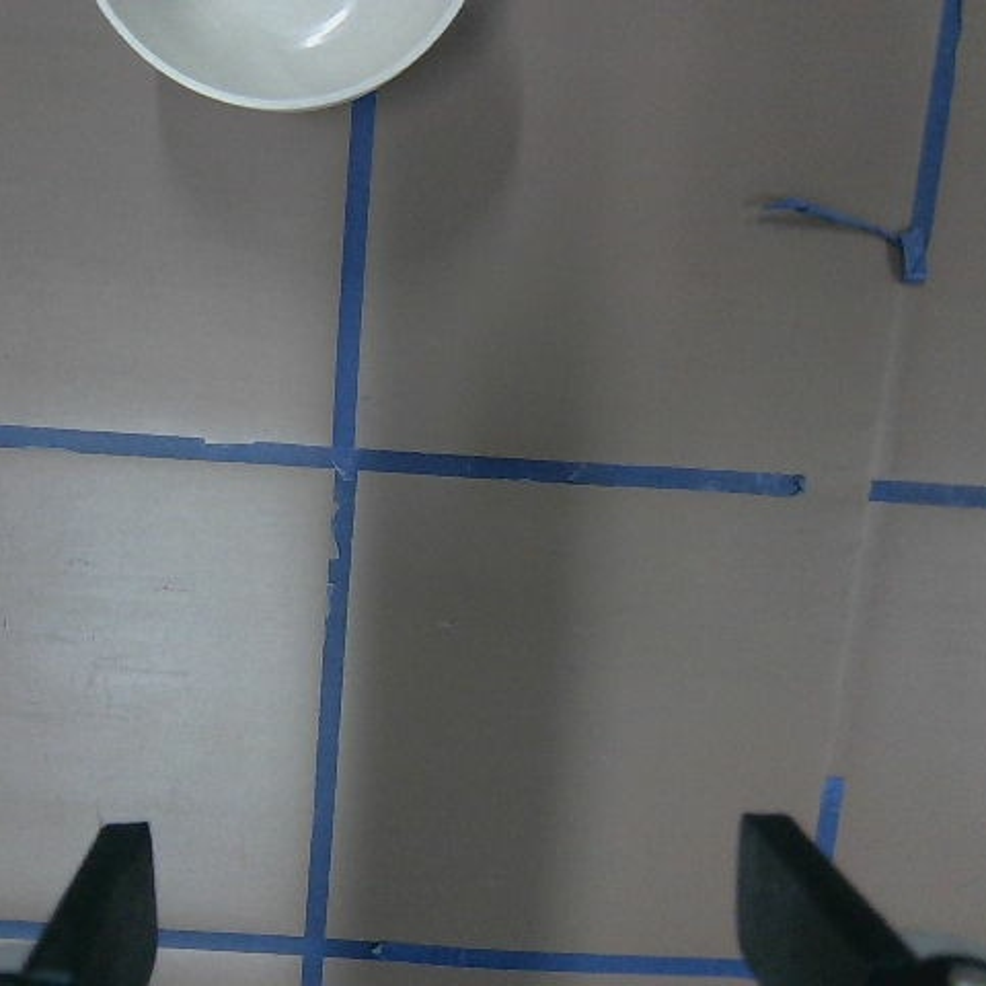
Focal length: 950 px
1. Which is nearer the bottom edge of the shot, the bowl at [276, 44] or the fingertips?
The fingertips are closer to the bottom edge than the bowl at [276, 44].
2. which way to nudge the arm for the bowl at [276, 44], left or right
Left, that's it.
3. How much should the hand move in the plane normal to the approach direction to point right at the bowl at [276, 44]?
Move 5.1 cm left and 21.6 cm up.
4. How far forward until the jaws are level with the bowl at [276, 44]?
25.6 cm forward.
